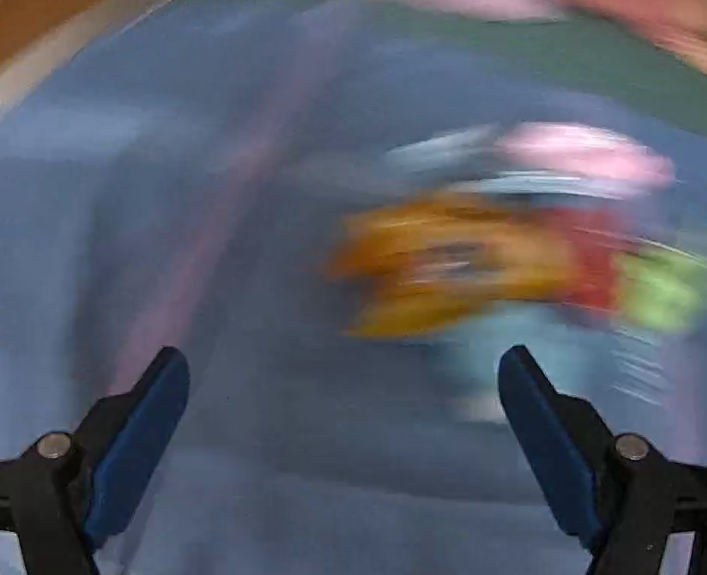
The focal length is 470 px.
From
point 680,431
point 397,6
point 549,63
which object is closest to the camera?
point 680,431

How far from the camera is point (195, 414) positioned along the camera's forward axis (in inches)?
9.13

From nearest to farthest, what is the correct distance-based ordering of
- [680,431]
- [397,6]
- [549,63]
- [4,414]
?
[4,414], [680,431], [549,63], [397,6]

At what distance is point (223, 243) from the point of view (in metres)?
0.301

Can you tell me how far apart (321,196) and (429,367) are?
5.92 inches

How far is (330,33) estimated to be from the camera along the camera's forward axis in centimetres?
49.6

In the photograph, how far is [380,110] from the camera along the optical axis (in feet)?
1.366

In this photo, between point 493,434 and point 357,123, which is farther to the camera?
point 357,123

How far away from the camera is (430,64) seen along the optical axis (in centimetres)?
49.1

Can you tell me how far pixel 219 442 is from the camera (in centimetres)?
22.5

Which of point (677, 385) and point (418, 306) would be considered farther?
point (677, 385)

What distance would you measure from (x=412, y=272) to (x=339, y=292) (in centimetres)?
5.7

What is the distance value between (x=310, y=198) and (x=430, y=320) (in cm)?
14.3

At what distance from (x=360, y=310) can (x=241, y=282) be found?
0.076 metres

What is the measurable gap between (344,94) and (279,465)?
1.140ft

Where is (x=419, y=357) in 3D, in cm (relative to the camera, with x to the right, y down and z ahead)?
(3.8, 4.1, 26.8)

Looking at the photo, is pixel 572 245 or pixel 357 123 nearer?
pixel 572 245

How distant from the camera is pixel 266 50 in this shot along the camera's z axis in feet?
1.504

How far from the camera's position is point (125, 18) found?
515mm

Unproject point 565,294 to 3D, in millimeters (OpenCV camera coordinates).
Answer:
(123, 7, 252)

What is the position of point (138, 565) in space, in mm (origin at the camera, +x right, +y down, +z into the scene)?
(-100, 137, 177)

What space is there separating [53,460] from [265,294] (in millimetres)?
219

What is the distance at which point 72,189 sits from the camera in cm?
31.0
